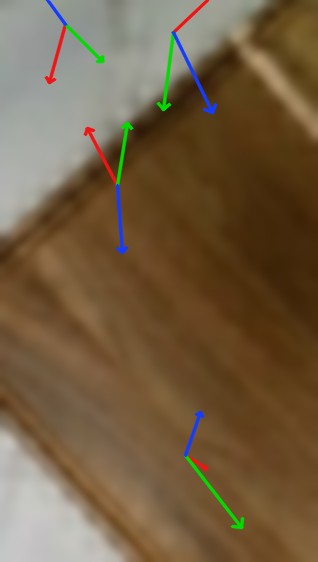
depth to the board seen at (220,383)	17.8 inches.
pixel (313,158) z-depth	18.6 inches.
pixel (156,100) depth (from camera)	19.0 inches.
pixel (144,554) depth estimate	17.3 inches.
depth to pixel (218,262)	18.1 inches.
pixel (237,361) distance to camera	17.8 inches.
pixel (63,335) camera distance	17.8 inches.
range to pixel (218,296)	18.0 inches.
